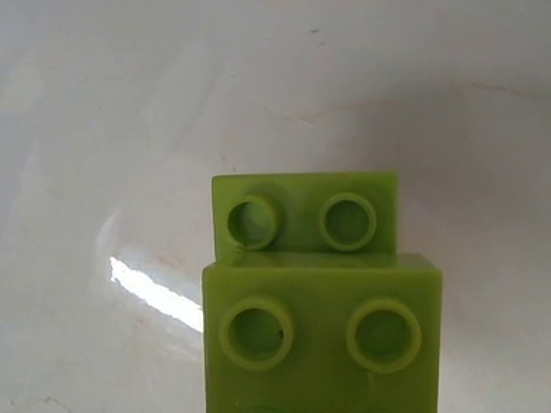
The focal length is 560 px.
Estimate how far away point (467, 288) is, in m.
0.15
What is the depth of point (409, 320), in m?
0.07
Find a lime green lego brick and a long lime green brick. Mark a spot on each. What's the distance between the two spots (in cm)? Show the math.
Lime green lego brick: at (267, 212), depth ≈ 8.6 cm
Long lime green brick: at (321, 342), depth ≈ 7.6 cm
Gap across the image ≈ 2.0 cm
Depth gap = 8.6 - 7.6 = 1.0 cm
Straight-line distance = √(gap across the image² + depth gap²) = √(2.0² + 1.0²) = 2.2 cm
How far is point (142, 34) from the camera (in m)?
0.15
